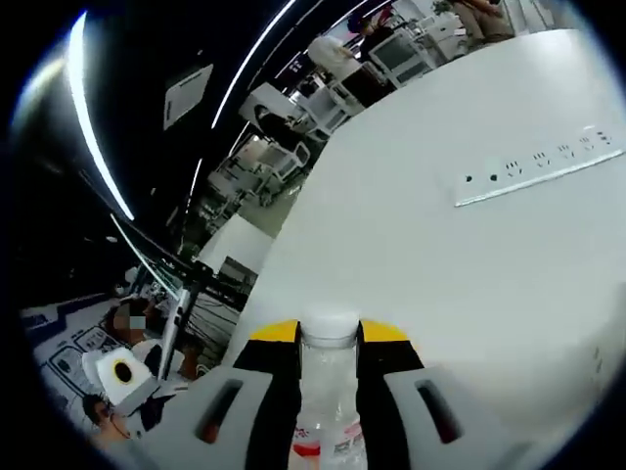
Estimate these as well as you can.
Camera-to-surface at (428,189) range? It's about 24.8 cm away.
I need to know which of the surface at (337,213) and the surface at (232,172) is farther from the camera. Farther: the surface at (232,172)
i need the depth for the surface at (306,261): 37.4 cm or so.
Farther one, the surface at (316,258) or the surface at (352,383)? I'd go with the surface at (316,258).
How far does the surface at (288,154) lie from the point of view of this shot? The camera is 268.5 cm from the surface at (288,154).
